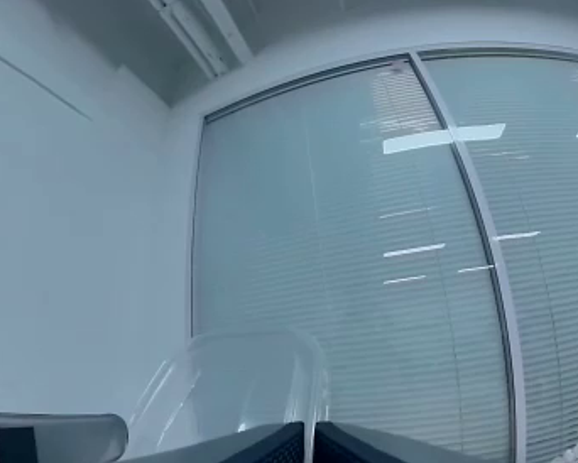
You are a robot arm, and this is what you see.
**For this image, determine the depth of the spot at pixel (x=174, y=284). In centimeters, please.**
91.9 centimeters.

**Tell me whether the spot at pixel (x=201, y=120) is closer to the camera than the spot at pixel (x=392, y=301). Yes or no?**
No.

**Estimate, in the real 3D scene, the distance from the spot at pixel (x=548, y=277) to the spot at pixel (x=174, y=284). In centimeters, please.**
123.9 centimeters.

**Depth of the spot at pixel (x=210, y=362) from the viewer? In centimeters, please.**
77.8 centimeters.

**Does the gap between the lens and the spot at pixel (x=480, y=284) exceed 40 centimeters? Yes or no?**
Yes.

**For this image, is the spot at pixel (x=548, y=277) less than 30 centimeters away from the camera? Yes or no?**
No.

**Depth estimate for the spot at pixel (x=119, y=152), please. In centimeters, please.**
101.7 centimeters.

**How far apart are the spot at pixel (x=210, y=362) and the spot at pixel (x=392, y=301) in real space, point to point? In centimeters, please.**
63.2 centimeters.

